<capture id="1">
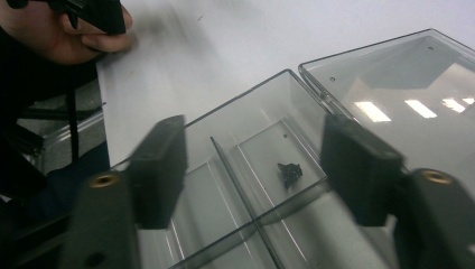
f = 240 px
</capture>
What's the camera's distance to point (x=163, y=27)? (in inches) Around 11.1 inches
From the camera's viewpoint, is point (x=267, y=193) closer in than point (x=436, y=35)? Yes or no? Yes
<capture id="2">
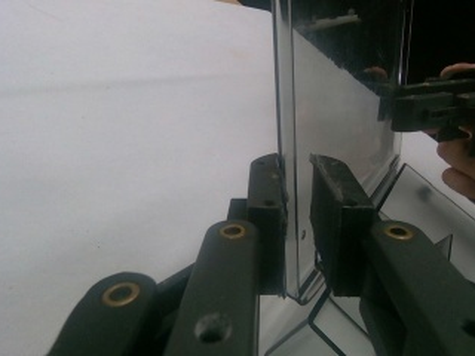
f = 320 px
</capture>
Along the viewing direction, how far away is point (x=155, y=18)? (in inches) Around 13.1 inches
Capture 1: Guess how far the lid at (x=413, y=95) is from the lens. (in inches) Around 6.4 inches
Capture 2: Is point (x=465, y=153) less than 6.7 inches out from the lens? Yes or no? No
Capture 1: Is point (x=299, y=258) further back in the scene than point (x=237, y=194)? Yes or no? No
